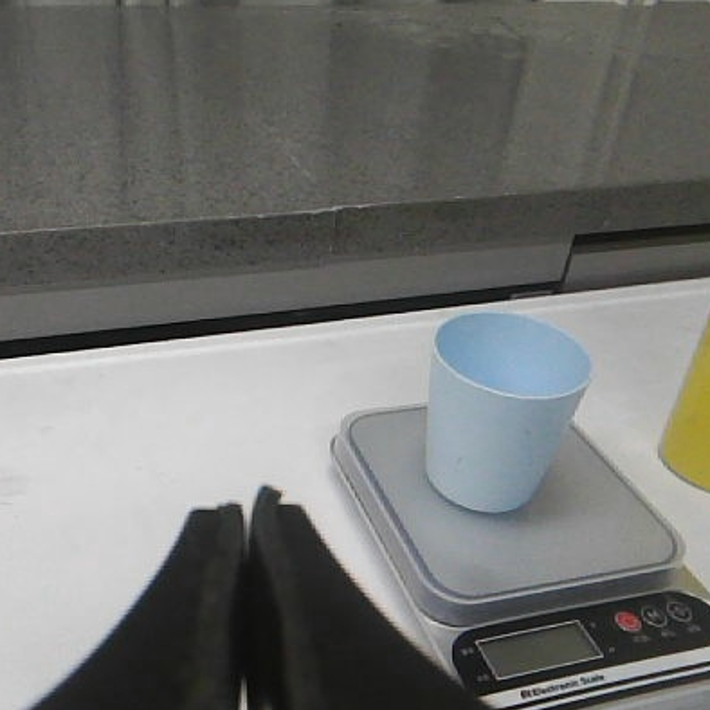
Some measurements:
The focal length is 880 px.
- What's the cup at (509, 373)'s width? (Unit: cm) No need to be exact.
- around 6 centimetres
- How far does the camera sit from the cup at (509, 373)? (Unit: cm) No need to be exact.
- around 46 centimetres
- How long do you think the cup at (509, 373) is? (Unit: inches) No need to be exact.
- around 4 inches
